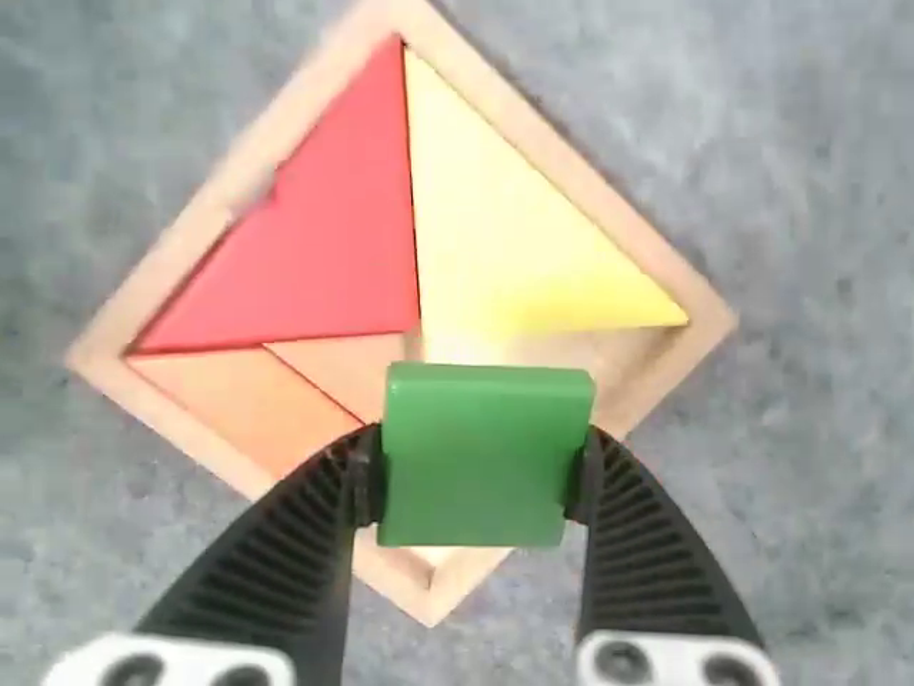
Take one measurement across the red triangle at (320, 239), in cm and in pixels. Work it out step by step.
Physical span ≈ 4.6 cm
Edges: (267, 195), (416, 319)
Span in the image = √((416 − 267)² + (319 − 195)²) = 194 px
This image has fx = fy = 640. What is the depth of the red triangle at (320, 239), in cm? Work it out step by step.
Distance from the camera = focal length × physical span / span in the image = 640 × 4.6 / 194 = 15.2 cm
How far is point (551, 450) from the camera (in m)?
0.123
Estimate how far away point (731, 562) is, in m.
0.192
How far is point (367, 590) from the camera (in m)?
0.187
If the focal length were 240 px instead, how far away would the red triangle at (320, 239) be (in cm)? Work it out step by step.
Distance from the camera = focal length × physical span / span in the image = 240 × 4.6 / 194 = 5.7 cm
